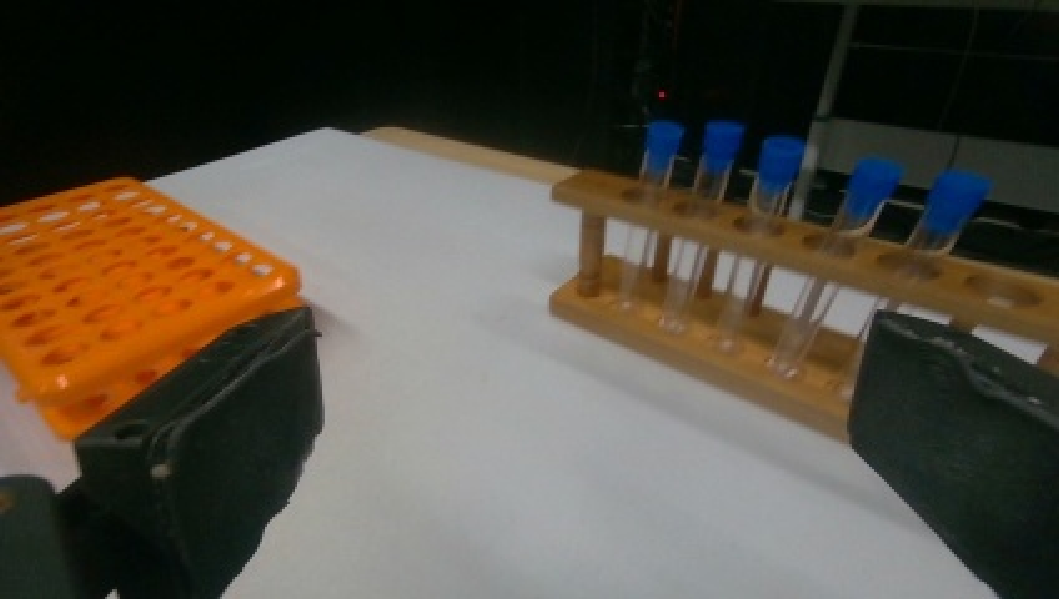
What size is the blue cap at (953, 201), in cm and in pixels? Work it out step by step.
True size ≈ 2.1 cm
Edge pixels: (939, 229), (967, 174)
Apparent size = √((967 − 939)² + (229 − 174)²) = 62 px
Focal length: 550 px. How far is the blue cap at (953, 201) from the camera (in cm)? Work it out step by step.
Depth = focal length × true size / apparent size = 550 × 2.1 / 62 = 18.6 cm
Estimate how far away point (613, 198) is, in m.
0.277
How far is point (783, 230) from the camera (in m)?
0.245
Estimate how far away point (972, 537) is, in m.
0.069
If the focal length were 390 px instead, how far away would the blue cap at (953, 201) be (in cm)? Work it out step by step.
Depth = focal length × true size / apparent size = 390 × 2.1 / 62 = 13.2 cm
